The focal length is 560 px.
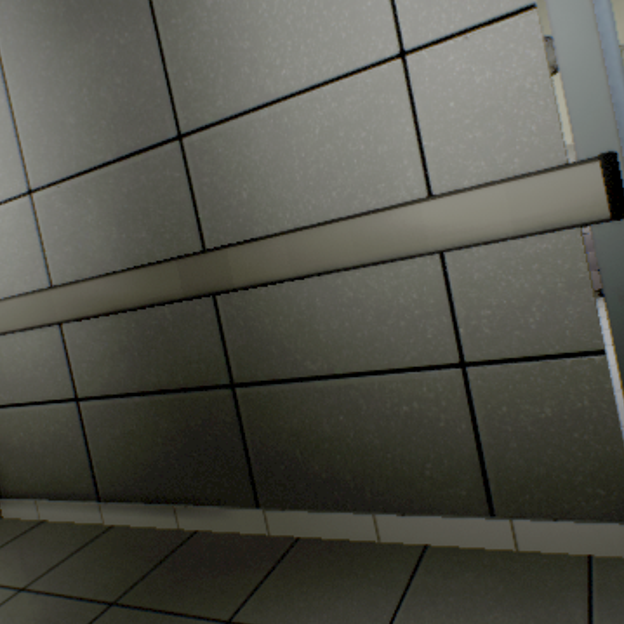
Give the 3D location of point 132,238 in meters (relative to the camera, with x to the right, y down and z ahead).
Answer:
(-0.76, -0.32, 2.32)

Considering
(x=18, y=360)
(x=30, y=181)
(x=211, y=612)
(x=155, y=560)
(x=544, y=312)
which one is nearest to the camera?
(x=544, y=312)

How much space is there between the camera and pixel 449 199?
5.50 feet

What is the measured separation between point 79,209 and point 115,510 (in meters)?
1.40

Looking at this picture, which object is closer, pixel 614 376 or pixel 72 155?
pixel 72 155

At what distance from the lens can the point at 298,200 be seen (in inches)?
76.9

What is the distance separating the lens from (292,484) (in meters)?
2.20

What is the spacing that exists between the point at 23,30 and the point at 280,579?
251cm

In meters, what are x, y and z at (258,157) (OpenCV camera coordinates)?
(-0.20, -0.57, 1.99)

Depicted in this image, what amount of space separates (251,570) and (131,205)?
1.48 m

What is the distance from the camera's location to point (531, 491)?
1.80 meters

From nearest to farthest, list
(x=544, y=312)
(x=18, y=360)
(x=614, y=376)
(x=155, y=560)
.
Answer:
(x=544, y=312) < (x=155, y=560) < (x=18, y=360) < (x=614, y=376)

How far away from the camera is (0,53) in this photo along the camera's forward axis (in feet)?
8.10

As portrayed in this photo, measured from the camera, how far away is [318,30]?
1797 mm

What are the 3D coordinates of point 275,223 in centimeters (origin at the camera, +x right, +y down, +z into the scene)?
(-14, -33, 201)

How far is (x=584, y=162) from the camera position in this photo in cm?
150

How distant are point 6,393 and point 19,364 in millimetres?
218

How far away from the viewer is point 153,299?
2.27 meters

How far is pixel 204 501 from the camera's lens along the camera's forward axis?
2.42 metres

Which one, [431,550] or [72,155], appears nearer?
[431,550]

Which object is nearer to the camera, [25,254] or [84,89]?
[84,89]

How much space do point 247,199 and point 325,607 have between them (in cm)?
137

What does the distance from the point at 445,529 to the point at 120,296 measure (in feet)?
5.06
